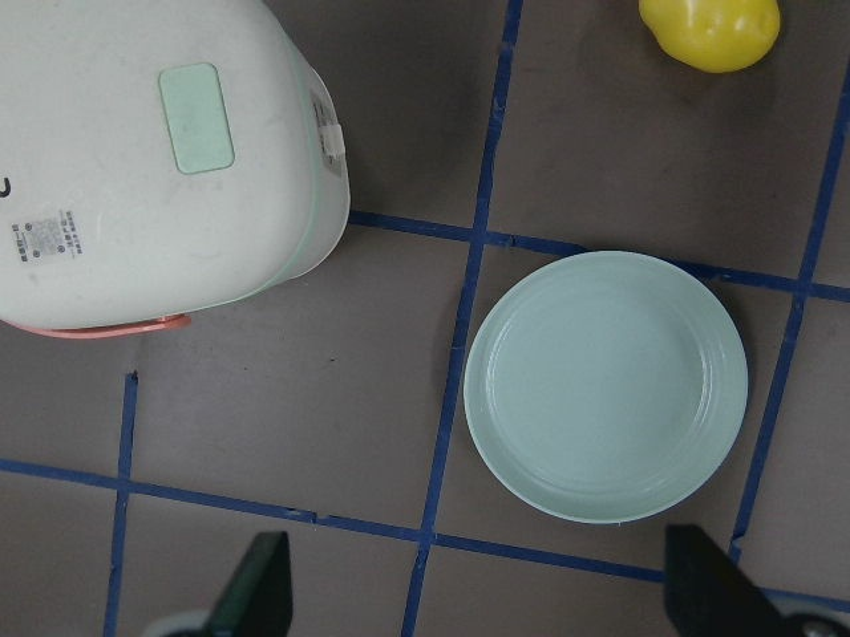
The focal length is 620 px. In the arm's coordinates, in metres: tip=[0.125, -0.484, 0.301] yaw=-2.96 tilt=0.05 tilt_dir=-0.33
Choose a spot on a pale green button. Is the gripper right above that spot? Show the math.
Pale green button: pixel (193, 100)
Spot straight below the gripper: (464, 359)
Gap right in the picture ≈ -0.115 m
Gap up in the picture ≈ 0.145 m
Picture right, in the arm's axes = (cos(yaw), sin(yaw)) = (cos(-2.96), sin(-2.96)) = (-0.984, -0.181)
Picture up, in the arm's axes = (-sin(yaw), cos(yaw)) = (0.181, -0.984)
Move = gap right × picture right + gap up × picture up = -0.115 × (-0.984, -0.181) + 0.145 × (0.181, -0.984) = (0.139, -0.122) m
Target = tip + move = (0.125, -0.484) + (0.139, -0.122) = (0.264, -0.606) m
Distance to move = √(0.139² + (-0.122)²) = 0.185 m
Lined up (within 0.02 m)? 0.185 ≥ 0.02, so no
